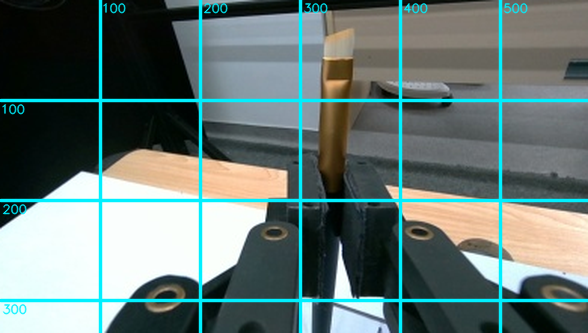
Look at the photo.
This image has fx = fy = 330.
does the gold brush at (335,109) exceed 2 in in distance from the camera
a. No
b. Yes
b
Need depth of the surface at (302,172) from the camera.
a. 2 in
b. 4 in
b
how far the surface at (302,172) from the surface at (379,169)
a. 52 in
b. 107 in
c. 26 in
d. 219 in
a
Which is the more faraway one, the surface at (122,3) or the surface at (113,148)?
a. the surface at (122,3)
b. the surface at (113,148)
b
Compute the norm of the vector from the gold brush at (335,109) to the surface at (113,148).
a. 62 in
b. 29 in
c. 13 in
a
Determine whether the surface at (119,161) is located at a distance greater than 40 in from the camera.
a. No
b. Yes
a
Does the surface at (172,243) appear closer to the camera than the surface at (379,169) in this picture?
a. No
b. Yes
b
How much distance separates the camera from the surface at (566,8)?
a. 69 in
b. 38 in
b
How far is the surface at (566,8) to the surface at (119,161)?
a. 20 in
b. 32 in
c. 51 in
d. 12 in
c
